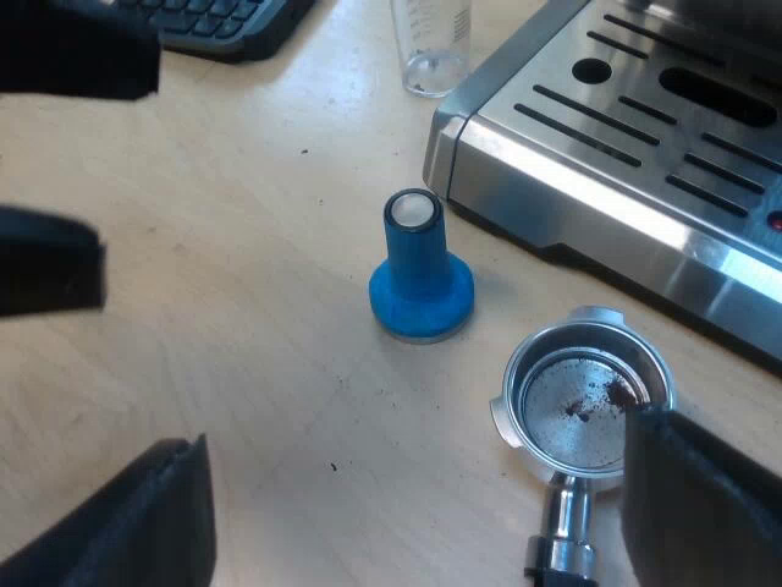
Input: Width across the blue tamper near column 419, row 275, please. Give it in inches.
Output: 1.7 inches
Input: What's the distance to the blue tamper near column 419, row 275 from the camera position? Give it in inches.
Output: 12.9 inches
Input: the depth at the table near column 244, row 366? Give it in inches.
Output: 14.0 inches
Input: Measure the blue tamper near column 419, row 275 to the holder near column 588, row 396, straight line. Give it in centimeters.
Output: 9.1 centimeters
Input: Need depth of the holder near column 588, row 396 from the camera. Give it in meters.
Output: 0.284 meters
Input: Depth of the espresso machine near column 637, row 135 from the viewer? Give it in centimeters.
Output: 34.3 centimeters
